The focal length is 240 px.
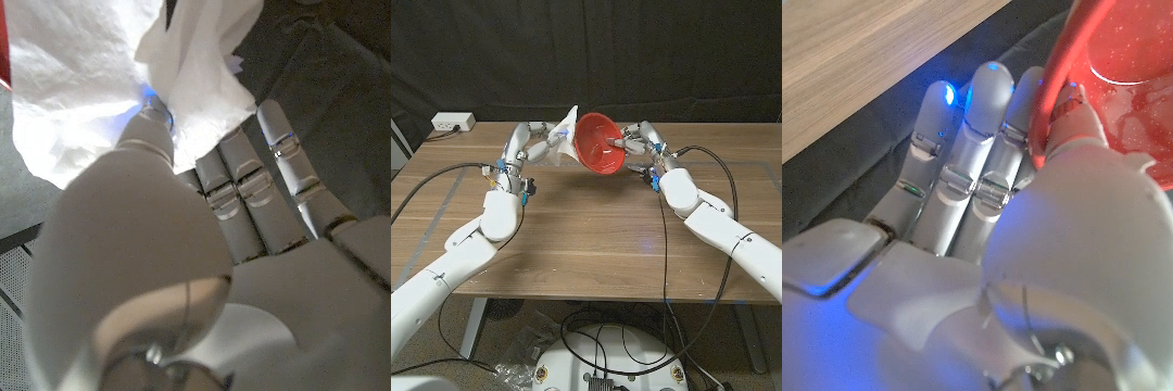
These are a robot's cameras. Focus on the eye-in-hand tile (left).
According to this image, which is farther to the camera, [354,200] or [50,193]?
[50,193]

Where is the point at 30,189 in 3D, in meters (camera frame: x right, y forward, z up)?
(-0.823, 1.308, 0.026)

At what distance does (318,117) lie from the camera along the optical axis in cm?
43.1

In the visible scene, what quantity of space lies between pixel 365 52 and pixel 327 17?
0.08 meters

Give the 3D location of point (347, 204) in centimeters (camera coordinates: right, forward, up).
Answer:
(29.2, 43.7, -1.6)

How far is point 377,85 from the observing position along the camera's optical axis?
37.9 cm

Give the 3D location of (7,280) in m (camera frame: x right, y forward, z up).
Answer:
(-0.914, 1.277, -0.386)

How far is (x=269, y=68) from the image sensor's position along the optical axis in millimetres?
456

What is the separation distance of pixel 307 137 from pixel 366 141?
99 mm

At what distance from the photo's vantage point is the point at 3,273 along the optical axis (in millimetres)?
1291

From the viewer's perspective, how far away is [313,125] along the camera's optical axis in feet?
1.44

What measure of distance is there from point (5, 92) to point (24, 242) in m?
0.78

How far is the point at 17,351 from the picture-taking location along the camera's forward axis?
3.712 feet

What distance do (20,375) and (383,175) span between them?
4.822 feet

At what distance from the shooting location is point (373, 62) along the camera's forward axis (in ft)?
1.23

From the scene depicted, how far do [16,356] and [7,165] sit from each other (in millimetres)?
758

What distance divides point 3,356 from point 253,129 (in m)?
1.35

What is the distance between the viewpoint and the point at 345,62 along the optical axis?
39.3 cm

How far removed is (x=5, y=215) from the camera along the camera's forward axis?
4.285ft
